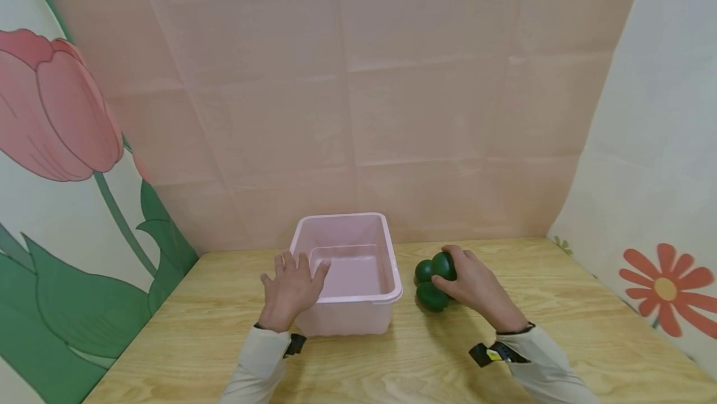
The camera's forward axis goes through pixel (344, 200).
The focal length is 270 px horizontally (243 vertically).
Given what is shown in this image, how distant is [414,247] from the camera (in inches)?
30.43

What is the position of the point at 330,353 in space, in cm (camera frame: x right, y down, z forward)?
(-2.5, 31.0, 48.6)

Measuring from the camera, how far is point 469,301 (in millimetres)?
383

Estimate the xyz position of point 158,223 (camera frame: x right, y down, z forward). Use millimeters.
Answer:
(-449, 59, 642)

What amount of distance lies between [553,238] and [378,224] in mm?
500

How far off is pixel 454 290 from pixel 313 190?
1.340ft

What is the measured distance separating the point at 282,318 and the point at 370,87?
49.2 cm

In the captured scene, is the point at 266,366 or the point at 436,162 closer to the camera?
the point at 266,366

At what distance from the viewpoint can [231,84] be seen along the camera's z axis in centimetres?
52.8

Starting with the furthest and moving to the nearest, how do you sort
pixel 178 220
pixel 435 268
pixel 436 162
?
pixel 178 220 > pixel 436 162 > pixel 435 268

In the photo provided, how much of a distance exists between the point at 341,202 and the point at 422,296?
31.3 centimetres

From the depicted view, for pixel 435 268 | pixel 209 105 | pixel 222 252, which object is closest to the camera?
pixel 435 268

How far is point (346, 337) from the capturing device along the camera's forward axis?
0.510 metres

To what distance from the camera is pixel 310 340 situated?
51.4 cm

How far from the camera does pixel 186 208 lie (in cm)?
70.6

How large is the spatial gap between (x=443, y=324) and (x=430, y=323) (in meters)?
0.024

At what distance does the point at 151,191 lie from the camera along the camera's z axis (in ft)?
2.089

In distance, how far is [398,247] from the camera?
79.6cm

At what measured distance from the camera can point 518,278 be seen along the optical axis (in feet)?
2.051

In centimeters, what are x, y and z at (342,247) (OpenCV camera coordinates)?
(-0.4, 13.6, 70.5)

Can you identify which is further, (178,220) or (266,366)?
(178,220)

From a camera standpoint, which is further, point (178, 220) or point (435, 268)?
point (178, 220)

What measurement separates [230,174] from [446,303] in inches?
22.75
